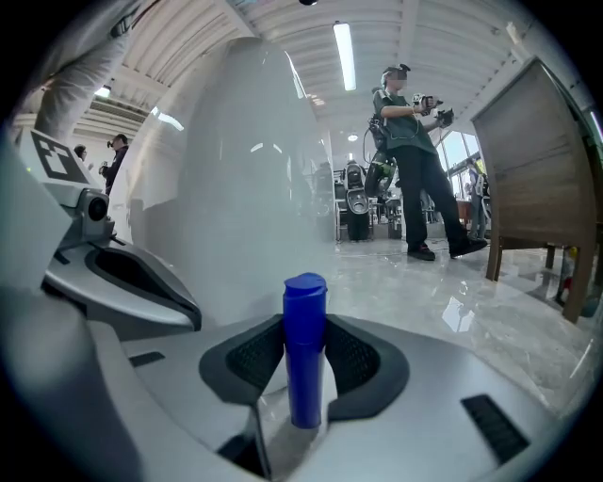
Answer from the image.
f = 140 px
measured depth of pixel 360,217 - 225.7 cm
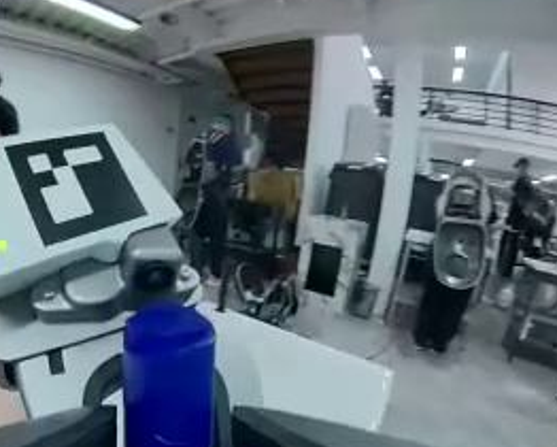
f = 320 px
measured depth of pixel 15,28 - 227.5 cm
